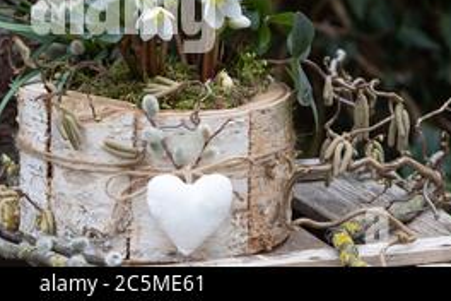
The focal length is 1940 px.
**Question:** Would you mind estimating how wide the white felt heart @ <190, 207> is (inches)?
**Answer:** About 2.3 in

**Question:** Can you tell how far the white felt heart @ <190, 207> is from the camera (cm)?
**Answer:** About 139.4 cm

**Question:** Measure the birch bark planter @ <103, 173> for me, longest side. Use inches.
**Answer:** About 7.9 in

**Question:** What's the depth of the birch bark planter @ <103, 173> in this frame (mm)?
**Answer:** About 1432 mm

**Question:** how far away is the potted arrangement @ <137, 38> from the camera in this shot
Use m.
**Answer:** About 1.481 m

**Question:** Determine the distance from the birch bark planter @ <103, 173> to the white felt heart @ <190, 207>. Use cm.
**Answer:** About 7.7 cm

